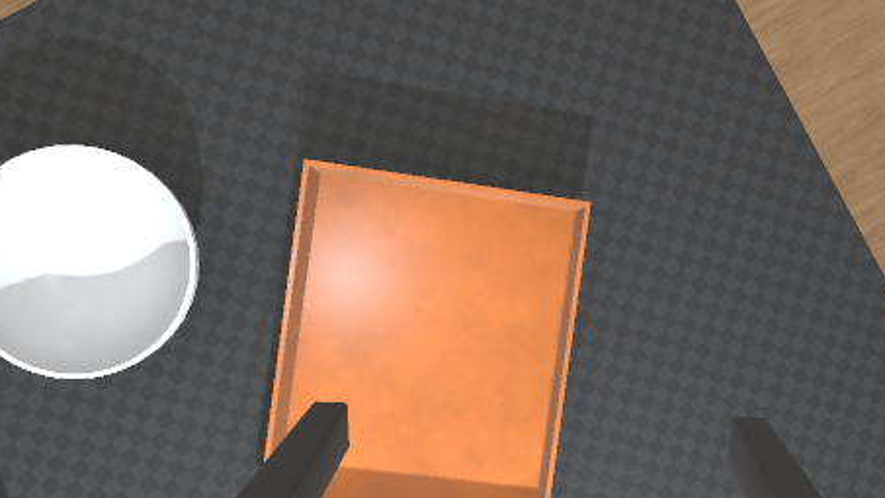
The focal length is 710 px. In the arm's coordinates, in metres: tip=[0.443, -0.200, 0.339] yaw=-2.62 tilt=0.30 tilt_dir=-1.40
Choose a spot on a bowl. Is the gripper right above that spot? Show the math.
Bowl: at (73, 262)
Where the gripper would land: (491, 329)
Offset right in the image ≈ -0.273 m
Offset up in the image ≈ 0.037 m
Image right, in the arm's axes = (cos(yaw), sin(yaw)) = (cos(-2.62), sin(-2.62)) = (-0.867, -0.498)
Image up, in the arm's axes = (-sin(yaw), cos(yaw)) = (0.498, -0.867)
Move = offset right × image right + offset up × image up = -0.273 × (-0.867, -0.498) + 0.037 × (0.498, -0.867) = (0.255, 0.104) m
New position = tip + move = (0.443, -0.200) + (0.255, 0.104) = (0.698, -0.096) m
Length of the move = √(0.255² + 0.104²) = 0.275 m
Lined up (within 0.02 m)? 0.275 ≥ 0.02, so no
